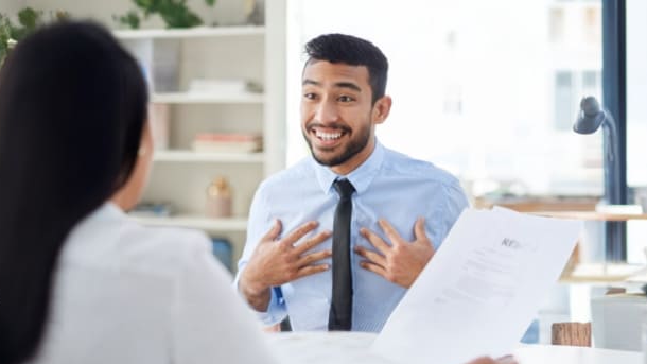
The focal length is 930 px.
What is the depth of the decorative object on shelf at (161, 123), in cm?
458.6
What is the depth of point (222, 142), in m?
4.418
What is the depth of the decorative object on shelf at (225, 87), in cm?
439.1
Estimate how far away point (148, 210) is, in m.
4.598
